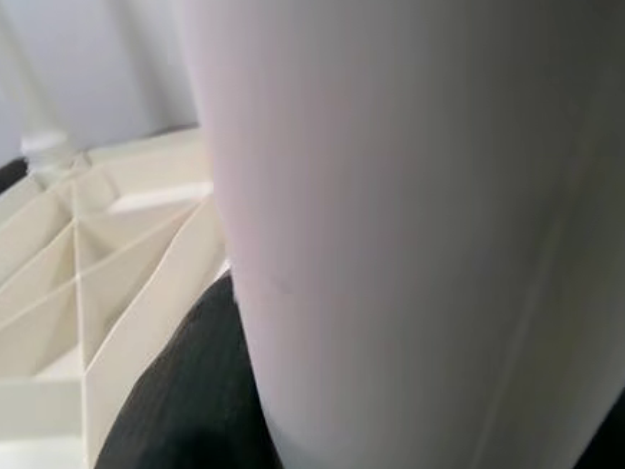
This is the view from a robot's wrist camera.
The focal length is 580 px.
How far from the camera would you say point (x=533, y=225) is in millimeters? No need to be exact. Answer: 46 mm
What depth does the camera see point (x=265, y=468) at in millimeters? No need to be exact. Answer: 63 mm
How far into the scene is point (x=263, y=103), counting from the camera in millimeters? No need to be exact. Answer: 49 mm
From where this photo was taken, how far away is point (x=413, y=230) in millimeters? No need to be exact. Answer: 47 mm
